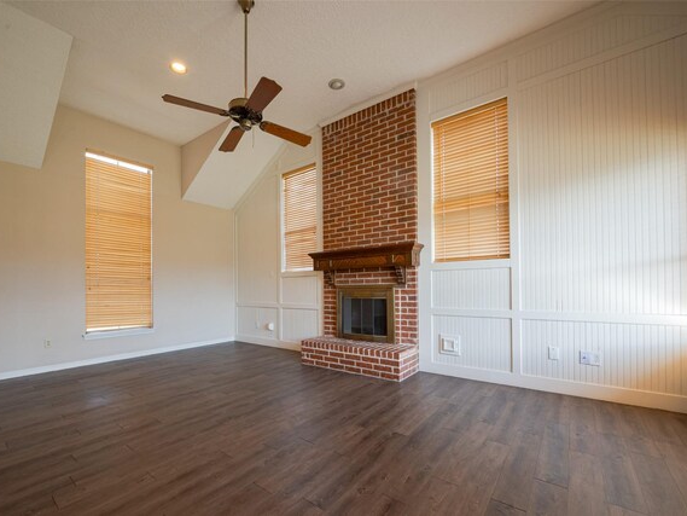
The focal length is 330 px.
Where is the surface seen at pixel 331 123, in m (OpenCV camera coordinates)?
(-0.19, -1.97, 4.81)

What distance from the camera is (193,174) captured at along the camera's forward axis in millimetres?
5221

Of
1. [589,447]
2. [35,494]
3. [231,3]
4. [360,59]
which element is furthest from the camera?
[360,59]

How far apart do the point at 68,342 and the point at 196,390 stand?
7.38 feet

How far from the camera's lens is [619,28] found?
291 cm

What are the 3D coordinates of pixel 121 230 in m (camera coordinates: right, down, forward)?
(-3.32, -0.41, 4.75)

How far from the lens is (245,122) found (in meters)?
2.74

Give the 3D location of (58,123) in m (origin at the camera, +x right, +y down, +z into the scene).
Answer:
(-3.71, -1.74, 4.11)

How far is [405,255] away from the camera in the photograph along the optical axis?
378cm

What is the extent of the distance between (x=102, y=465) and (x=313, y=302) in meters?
3.24

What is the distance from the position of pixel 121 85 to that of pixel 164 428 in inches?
151

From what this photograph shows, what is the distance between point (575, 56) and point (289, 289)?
440 cm

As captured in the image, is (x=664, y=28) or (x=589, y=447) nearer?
(x=589, y=447)

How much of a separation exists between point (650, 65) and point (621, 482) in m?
3.13

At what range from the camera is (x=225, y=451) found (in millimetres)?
2076

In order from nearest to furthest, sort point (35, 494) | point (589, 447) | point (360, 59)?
point (35, 494) → point (589, 447) → point (360, 59)

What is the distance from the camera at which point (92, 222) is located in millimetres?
4446

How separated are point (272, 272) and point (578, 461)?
14.7 feet

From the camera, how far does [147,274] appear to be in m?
5.01

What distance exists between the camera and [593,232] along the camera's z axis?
2985 millimetres

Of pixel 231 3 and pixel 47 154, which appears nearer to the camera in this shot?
pixel 231 3

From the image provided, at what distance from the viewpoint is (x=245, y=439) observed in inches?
88.1

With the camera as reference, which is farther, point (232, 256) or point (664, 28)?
point (232, 256)
